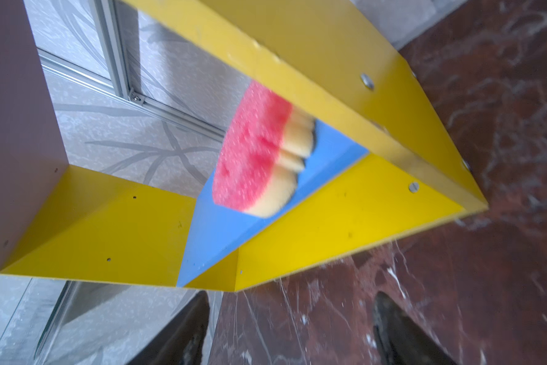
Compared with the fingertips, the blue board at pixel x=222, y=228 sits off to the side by 80 millimetres to the left.
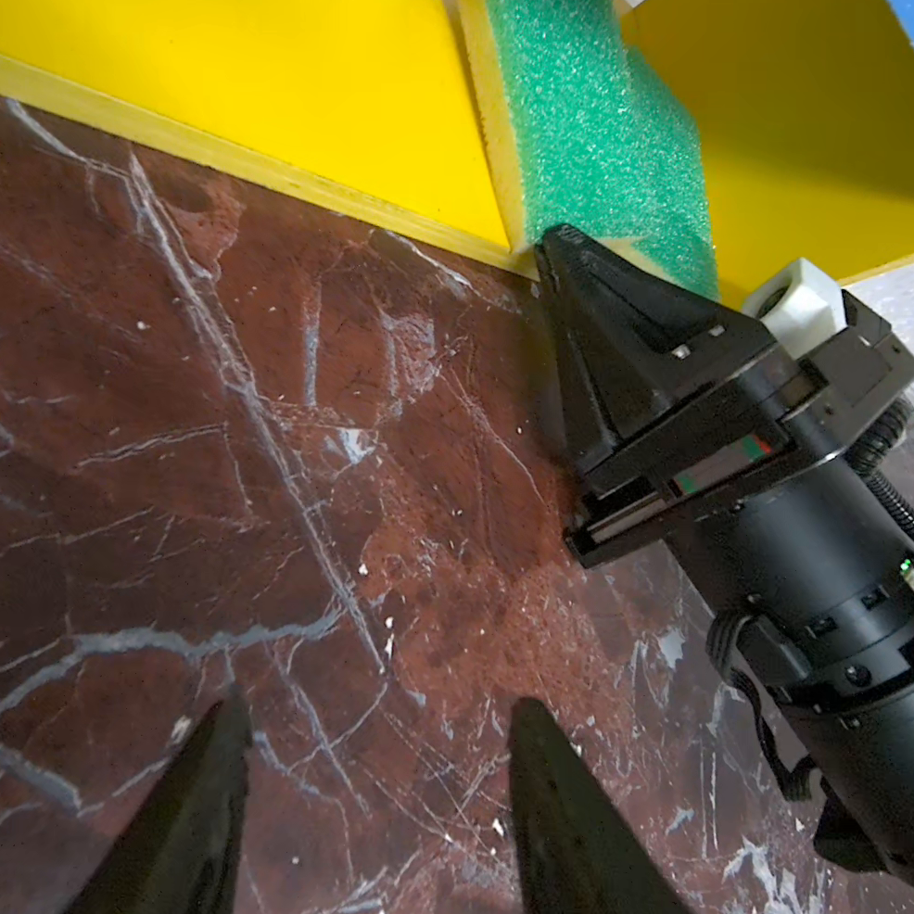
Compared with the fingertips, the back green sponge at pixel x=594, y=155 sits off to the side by 94 millimetres to the right.
